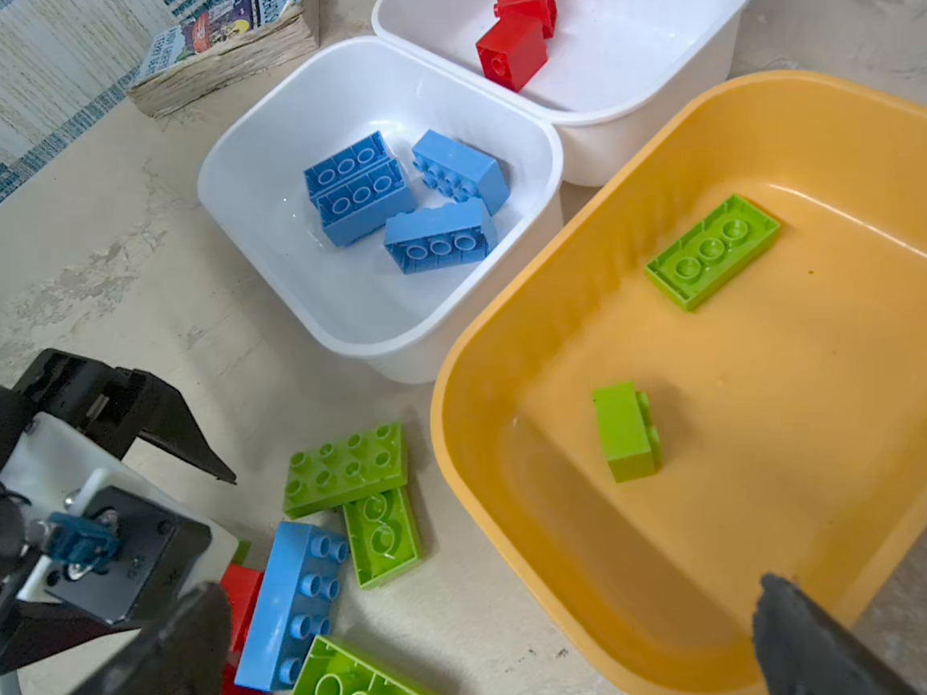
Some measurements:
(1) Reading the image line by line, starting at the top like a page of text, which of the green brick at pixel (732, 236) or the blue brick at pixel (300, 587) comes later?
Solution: the blue brick
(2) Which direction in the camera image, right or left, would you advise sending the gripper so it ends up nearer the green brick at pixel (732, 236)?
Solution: right
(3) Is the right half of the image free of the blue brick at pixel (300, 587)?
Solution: yes
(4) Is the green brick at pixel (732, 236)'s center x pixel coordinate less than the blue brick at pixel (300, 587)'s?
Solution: no
